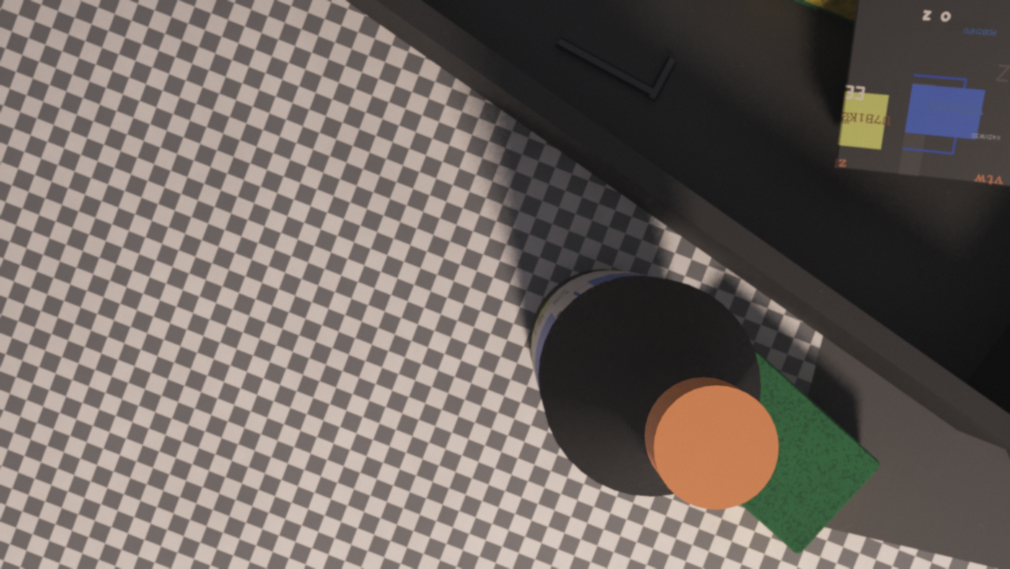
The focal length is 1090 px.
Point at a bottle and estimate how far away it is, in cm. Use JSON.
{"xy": [653, 388], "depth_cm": 29.4}
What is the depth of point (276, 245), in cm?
56.1
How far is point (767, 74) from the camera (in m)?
0.555
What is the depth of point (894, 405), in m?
0.563
